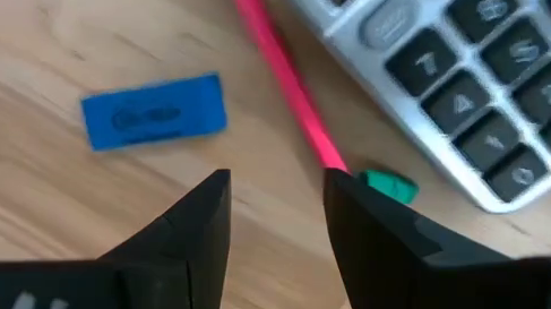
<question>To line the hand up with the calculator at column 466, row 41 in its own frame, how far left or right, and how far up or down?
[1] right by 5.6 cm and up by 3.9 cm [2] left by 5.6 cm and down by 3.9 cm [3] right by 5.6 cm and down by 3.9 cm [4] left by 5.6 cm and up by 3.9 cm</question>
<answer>1</answer>
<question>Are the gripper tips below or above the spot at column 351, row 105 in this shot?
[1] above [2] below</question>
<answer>2</answer>
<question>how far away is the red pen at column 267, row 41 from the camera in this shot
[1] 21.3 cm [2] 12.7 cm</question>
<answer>2</answer>
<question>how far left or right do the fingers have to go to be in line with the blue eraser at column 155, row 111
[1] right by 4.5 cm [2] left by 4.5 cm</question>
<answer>2</answer>
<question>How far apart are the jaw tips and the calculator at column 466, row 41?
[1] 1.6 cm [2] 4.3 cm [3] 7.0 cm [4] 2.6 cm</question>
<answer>3</answer>
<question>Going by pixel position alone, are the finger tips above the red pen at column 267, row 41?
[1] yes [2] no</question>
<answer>2</answer>
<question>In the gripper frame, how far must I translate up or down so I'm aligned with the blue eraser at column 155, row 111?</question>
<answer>up by 1.1 cm</answer>
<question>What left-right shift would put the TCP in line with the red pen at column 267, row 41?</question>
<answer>left by 0.3 cm</answer>
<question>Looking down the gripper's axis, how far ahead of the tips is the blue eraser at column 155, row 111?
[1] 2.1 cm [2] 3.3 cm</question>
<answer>2</answer>
